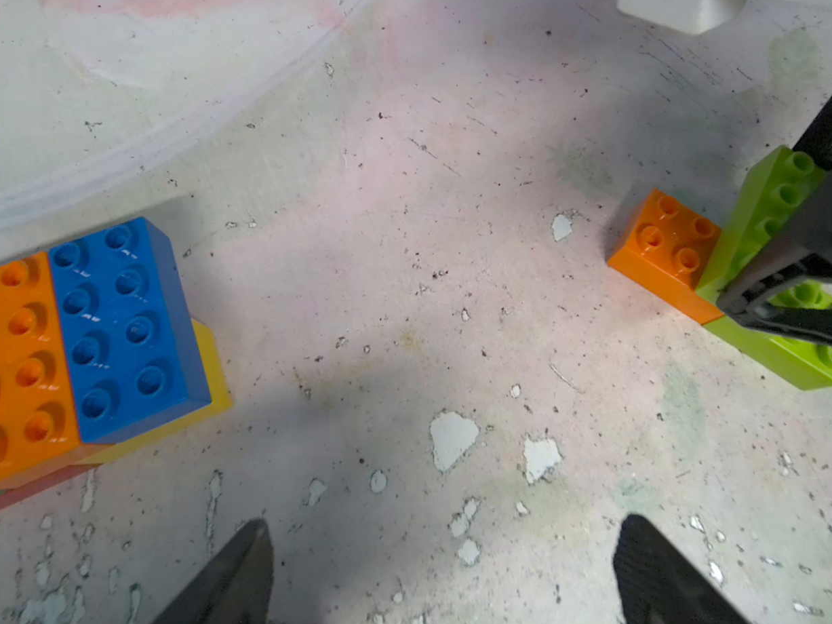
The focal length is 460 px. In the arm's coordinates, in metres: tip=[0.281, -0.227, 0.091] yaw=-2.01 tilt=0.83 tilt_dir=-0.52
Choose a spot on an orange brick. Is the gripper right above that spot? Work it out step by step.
Orange brick: at (670, 240)
Where the gripper would land: (426, 488)
Offset right in the image ≈ 0.098 m
Offset up in the image ≈ 0.087 m
Image right, in the arm's axes = (cos(yaw), sin(yaw)) = (cos(-2.01), sin(-2.01)) = (-0.425, -0.905)
Image up, in the arm's axes = (-sin(yaw), cos(yaw)) = (0.905, -0.425)
Move = offset right · image right + offset up · image up = 0.098 · (-0.425, -0.905) + 0.087 · (0.905, -0.425) = (0.037, -0.126) m
Target = tip + move = (0.281, -0.227) + (0.037, -0.126) = (0.318, -0.353) m
Length of the move = √(0.037² + (-0.126)²) = 0.131 m
Lined up (within 0.02 m)? 0.131 ≥ 0.02, so no
